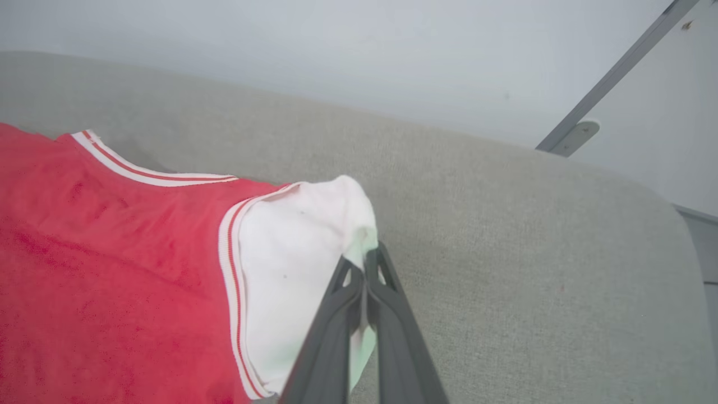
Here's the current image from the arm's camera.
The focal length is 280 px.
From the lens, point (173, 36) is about 0.464m away.
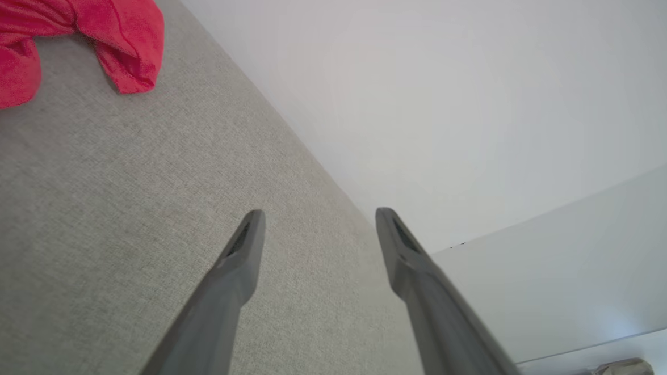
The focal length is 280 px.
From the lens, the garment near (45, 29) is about 0.146m away.
